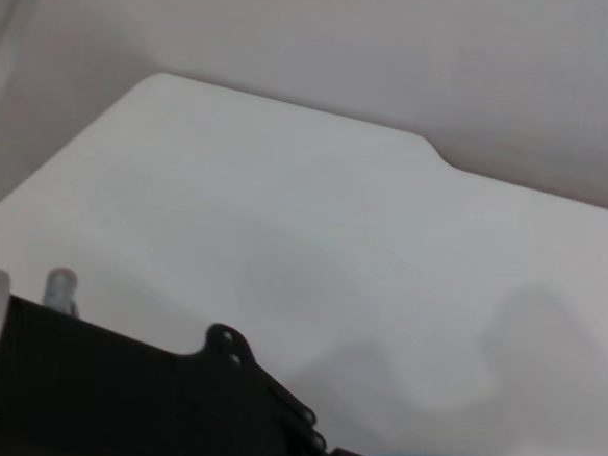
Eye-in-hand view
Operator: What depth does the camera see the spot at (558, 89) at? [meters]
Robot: 0.388 meters
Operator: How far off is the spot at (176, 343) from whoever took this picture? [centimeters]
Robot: 44.5 centimeters
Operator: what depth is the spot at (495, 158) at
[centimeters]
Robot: 47.1 centimeters
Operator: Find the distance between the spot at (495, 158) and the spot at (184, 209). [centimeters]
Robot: 25.5 centimeters
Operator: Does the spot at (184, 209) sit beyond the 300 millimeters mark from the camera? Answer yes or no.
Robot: yes
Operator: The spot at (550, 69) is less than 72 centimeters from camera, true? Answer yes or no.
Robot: yes
